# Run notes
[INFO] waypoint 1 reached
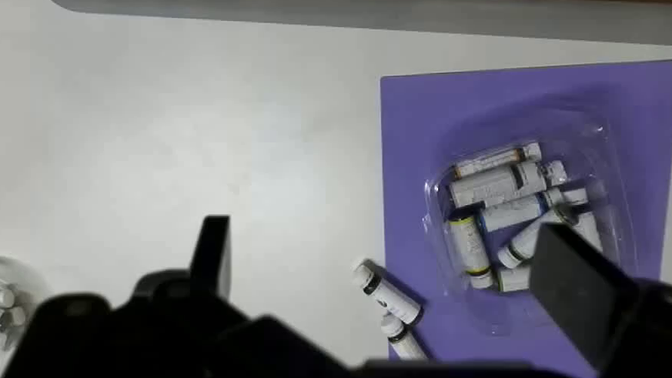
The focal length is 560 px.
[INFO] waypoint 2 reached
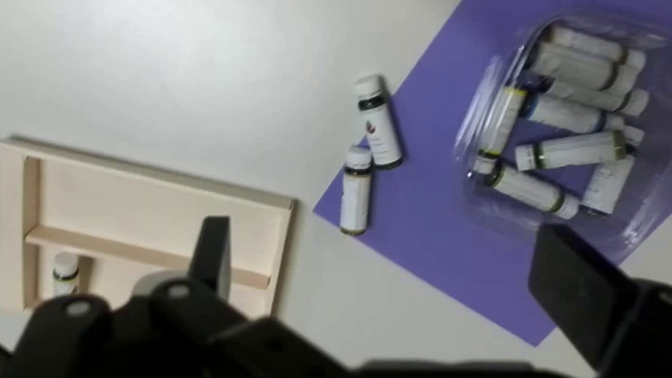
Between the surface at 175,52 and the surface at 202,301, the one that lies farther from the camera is the surface at 175,52.
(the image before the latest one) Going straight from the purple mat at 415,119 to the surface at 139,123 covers 0.282 meters.
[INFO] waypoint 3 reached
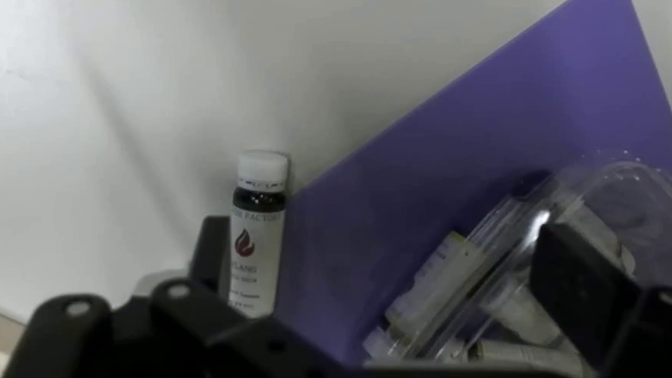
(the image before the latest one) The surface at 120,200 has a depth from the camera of 0.534 meters.
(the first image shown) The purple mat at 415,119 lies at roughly 0.554 meters from the camera.
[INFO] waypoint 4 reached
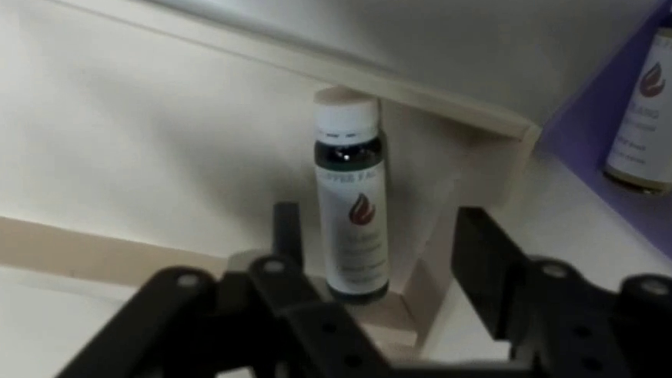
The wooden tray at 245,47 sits 0.159 meters from the camera.
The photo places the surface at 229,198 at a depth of 0.205 meters.
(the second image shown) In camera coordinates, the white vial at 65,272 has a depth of 0.523 meters.
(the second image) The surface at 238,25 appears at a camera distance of 0.472 meters.
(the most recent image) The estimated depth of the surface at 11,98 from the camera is 0.172 meters.
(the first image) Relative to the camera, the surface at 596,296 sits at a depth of 0.137 meters.
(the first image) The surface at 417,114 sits 0.553 meters from the camera.
